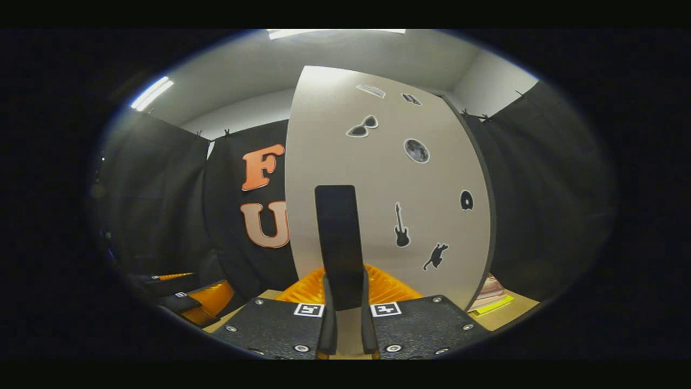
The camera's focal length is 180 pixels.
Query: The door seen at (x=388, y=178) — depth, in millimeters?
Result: 181 mm from the camera.
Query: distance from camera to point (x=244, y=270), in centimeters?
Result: Depth: 41.3 cm.
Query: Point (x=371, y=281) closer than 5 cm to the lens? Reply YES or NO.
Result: NO.
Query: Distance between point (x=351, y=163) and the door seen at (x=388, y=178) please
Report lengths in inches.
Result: Straight line: 1.8 in.
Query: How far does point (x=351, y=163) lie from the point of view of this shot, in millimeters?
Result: 170 mm, roughly.
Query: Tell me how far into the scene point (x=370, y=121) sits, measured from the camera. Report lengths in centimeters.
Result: About 18.7 cm.
